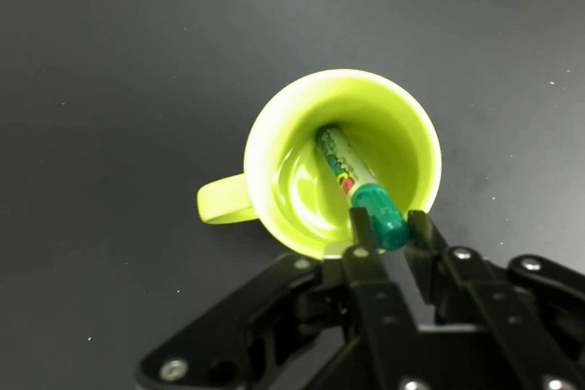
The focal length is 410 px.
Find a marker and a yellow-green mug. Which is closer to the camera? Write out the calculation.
Marker: at (365, 192), depth ~ 18.2 cm
Yellow-green mug: at (327, 101), depth ~ 20.4 cm
Comparison: 18.2 < 20.4
Closer to the camera: marker
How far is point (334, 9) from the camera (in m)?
0.286
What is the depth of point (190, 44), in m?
0.294
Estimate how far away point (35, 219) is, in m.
0.293
